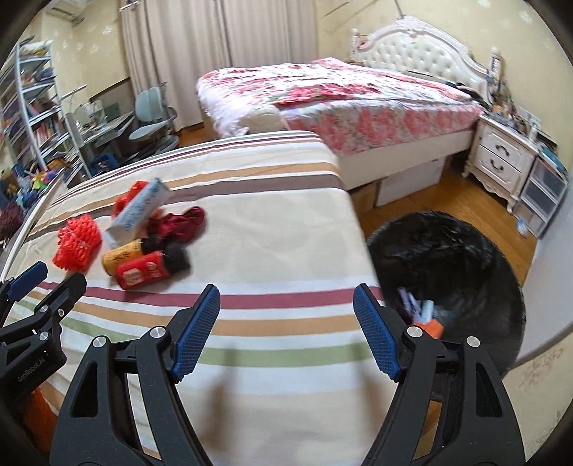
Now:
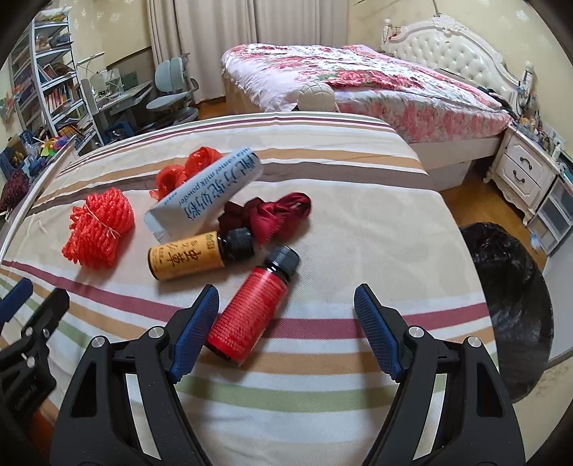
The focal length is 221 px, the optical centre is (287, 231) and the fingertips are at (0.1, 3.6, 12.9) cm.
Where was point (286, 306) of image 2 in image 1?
[169, 286]
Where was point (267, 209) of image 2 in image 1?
[172, 220]
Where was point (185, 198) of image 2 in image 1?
[123, 218]
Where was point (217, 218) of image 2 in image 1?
[145, 229]
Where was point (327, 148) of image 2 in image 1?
[244, 166]
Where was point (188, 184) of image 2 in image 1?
[126, 208]
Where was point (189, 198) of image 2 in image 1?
[125, 217]
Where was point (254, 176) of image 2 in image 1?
[163, 199]
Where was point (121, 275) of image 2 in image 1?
[91, 274]
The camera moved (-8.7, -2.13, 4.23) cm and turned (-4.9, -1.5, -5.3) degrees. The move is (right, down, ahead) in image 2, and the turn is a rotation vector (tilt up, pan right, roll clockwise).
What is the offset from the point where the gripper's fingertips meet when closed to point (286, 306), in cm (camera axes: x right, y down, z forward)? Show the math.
Match in image 1: (169, 286)
Lens distortion: too large to triangulate
Depth by eye ≈ 12.2 cm
Right of the camera ≈ 0.0 cm
Down from the camera ≈ 4.3 cm
Offset = (right, down, depth) − fingertips = (0.0, 4.3, 12.2) − (0.1, 3.6, 12.9) = (-0.1, 0.7, -0.7) cm
Is that point where the fingertips would close? yes
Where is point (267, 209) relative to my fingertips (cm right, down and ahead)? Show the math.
Match in image 1: (172, 220)
Lens distortion: too large to triangulate
Depth by eye ≈ 14.3 cm
Right of the camera = (x − centre x) × depth / focal length = (267 − 287) × 14.3 / 221 = -1.3 cm
Down from the camera = (y − centre y) × depth / focal length = (209 − 231) × 14.3 / 221 = -1.4 cm
Offset = (right, down, depth) − fingertips = (-1.3, -1.4, 14.3) − (0.1, 3.6, 12.9) = (-1.4, -5.0, 1.4) cm
Is that point where the fingertips would close? no
